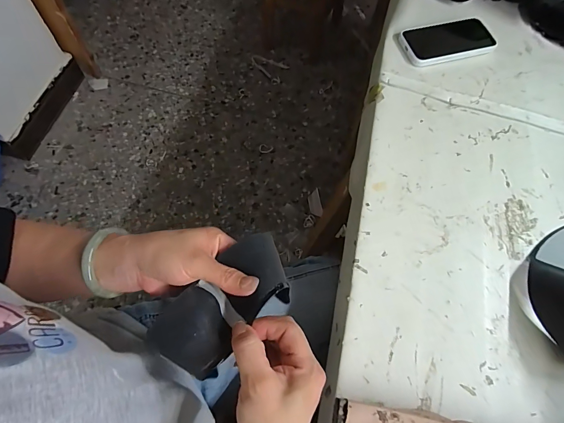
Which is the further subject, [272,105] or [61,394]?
[272,105]

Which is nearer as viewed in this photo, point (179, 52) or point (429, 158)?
point (429, 158)

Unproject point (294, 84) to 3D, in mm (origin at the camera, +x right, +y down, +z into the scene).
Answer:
(57, -563, 1486)

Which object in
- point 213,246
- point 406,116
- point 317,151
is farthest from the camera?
point 317,151

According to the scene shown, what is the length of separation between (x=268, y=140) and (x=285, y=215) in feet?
1.128

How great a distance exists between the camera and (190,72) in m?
1.481

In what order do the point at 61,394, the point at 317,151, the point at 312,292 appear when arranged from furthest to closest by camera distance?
1. the point at 317,151
2. the point at 312,292
3. the point at 61,394

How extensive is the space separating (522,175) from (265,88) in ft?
3.789

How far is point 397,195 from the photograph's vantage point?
1.579 feet

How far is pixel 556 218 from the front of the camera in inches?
18.95

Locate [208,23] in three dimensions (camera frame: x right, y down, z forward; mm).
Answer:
(-354, -901, 1616)

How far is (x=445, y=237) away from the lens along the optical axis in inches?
18.17

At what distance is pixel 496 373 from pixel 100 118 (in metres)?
1.479

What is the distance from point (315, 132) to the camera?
4.560 ft

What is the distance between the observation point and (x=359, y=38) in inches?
63.45

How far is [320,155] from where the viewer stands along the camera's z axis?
135.2cm

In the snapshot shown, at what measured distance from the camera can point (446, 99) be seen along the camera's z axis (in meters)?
0.563

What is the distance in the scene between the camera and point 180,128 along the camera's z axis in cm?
136.0

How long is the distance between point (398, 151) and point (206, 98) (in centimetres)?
111.9

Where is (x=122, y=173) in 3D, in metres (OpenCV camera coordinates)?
(-0.598, -0.143, 1.258)

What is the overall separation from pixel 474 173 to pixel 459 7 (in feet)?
1.225

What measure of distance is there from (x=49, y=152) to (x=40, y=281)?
1173 millimetres

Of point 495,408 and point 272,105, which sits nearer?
point 495,408
